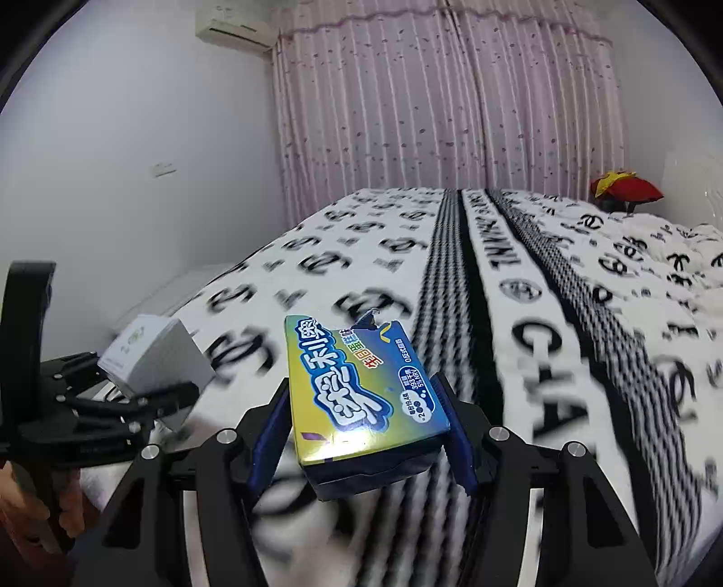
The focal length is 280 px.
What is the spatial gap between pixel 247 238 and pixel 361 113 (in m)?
1.37

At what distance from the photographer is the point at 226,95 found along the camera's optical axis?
138.6 centimetres

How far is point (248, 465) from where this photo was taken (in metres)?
0.07

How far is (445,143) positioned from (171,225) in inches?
78.82

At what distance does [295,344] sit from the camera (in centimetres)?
12.1

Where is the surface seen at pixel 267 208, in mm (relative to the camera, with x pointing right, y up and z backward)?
(-821, 899, -2155)

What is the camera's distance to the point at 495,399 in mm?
228

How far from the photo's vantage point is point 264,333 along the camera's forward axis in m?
0.37

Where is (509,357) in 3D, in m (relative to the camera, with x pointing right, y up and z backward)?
(0.164, -0.049, -0.280)

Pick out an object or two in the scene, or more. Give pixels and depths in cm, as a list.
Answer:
- snack box (361, 388): 10.3 cm
- bed (564, 316): 32.4 cm

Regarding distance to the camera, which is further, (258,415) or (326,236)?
(326,236)

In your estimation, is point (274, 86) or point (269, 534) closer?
point (269, 534)

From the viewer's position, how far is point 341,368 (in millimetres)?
110

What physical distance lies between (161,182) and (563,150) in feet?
9.12

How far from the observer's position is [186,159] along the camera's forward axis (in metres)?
1.28

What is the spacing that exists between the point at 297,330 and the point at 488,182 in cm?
223.7

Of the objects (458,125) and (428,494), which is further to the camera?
(458,125)

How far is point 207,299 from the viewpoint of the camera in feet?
1.65
